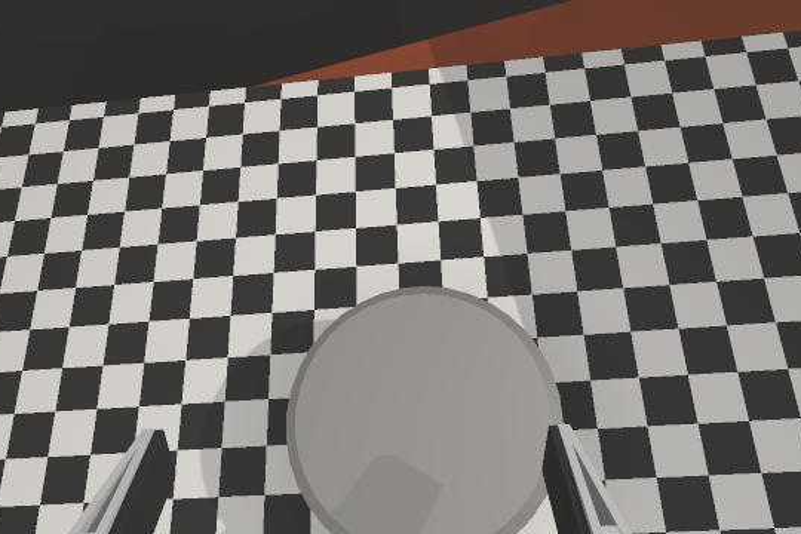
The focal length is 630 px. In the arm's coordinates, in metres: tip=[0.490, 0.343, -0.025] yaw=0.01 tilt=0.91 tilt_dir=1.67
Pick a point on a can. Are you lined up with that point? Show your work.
Can: pixel (422, 417)
Where the gripper would land, going straight down: (380, 460)
Offset right in the picture: about 0.013 m
Offset up in the picture: about 0.012 m
Picture right, in the arm's axes = (cos(yaw), sin(yaw)) = (cos(0.01), sin(0.01)) = (1.000, 0.010)
Picture up, in the arm's axes = (-sin(yaw), cos(yaw)) = (-0.010, 1.000)
Move = offset right * picture right + offset up * picture up = 0.013 * (1.000, 0.010) + 0.012 * (-0.010, 1.000) = (0.013, 0.012) m
New position = tip + move = (0.490, 0.343) + (0.013, 0.012) = (0.503, 0.355) m
Length of the move = sqrt(0.013^2 + 0.012^2) = 0.018 m
Lined up (within 0.02 m)? 0.018 < 0.02, so yes
